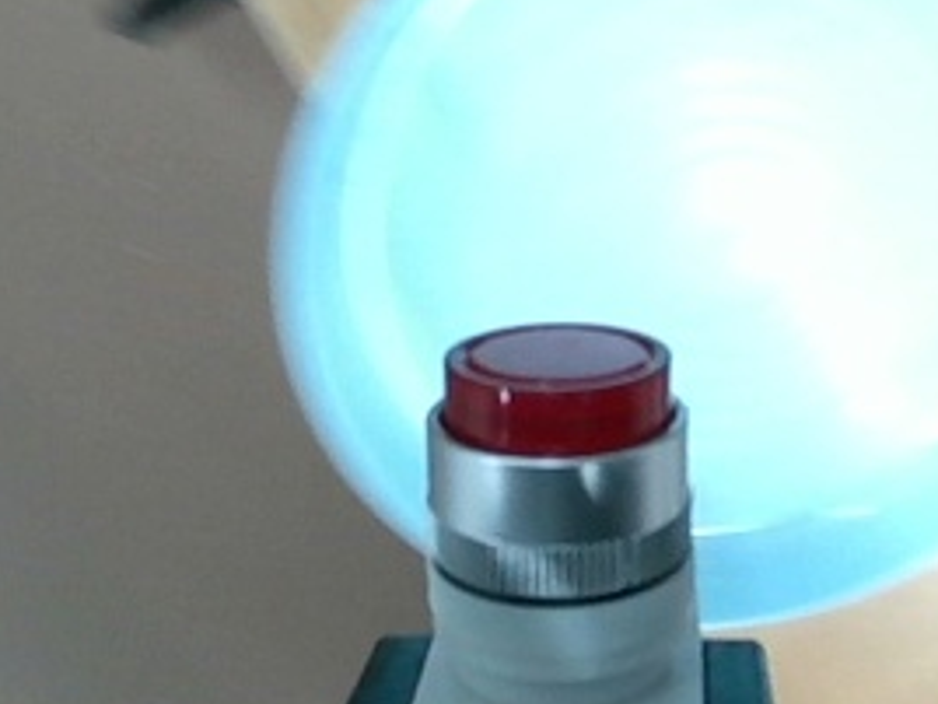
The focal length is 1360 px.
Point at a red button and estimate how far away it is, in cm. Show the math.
Pixel: (551, 394)
Edge pixels: (446, 390), (670, 390)
Apparent span = 670 − 446 = 224 px
Real span ≈ 2.2 cm
Distance from the camera = focal length × real span / apparent span = 1360 × 2.2 / 224 = 13.4 cm
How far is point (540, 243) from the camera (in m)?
0.29
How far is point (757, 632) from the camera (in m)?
0.34
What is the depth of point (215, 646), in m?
0.51
